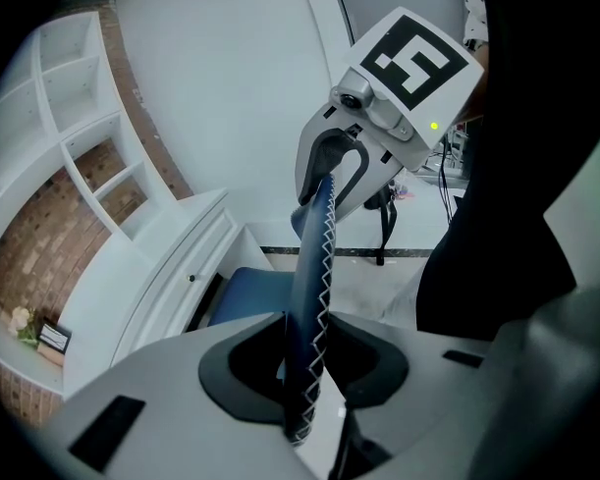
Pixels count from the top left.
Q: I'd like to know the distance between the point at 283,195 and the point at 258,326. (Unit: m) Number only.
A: 0.803
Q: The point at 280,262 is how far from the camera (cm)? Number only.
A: 114.1
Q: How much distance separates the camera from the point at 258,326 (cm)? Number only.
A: 8.2
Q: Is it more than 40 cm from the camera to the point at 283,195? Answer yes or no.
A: Yes.
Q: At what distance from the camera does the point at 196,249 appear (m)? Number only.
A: 0.379
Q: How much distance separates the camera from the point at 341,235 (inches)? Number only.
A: 36.5
